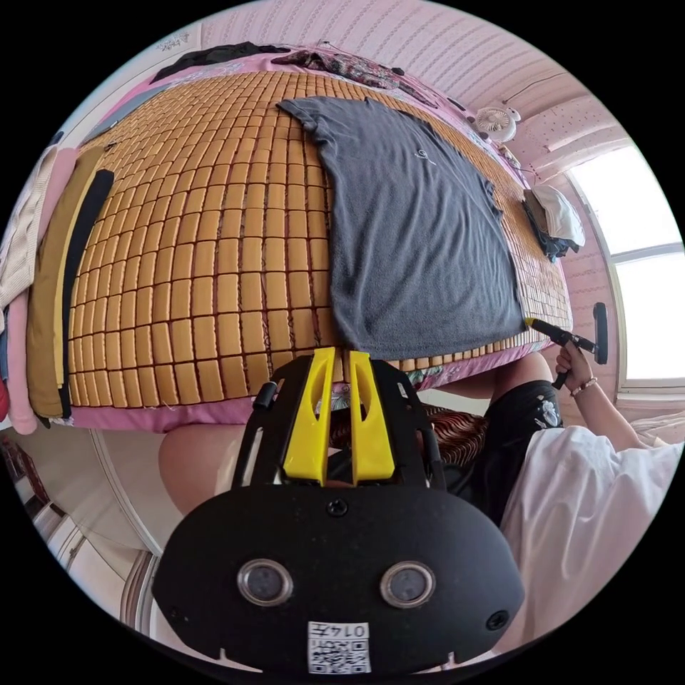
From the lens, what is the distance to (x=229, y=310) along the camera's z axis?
165 mm

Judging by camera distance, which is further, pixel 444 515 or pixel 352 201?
pixel 352 201

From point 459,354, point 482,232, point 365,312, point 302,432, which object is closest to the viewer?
point 302,432

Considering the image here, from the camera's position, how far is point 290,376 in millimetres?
97

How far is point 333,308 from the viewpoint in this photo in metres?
0.198

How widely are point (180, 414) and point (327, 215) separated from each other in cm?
26.7

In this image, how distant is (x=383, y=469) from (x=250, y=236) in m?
0.222

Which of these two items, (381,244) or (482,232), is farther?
(482,232)

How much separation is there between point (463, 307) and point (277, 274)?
0.267 m

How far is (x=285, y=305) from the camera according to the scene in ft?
0.607

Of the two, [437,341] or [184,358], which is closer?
[184,358]

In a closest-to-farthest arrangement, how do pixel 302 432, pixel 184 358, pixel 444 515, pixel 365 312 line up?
pixel 444 515 < pixel 302 432 < pixel 184 358 < pixel 365 312

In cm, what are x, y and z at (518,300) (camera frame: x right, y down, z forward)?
(41.4, -11.5, 36.6)

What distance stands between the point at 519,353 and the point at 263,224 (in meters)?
0.589

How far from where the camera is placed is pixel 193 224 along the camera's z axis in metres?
0.149

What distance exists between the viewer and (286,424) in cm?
7.4

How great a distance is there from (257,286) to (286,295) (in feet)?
0.096

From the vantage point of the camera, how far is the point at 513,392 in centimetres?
36.9

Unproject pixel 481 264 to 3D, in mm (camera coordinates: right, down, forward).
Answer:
(257, -160, 310)

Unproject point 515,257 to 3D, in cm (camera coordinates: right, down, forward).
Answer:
(45.9, -24.5, 39.1)

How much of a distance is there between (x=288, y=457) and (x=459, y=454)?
344mm

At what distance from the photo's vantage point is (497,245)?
34.2 cm

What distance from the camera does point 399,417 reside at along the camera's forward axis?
7.9cm
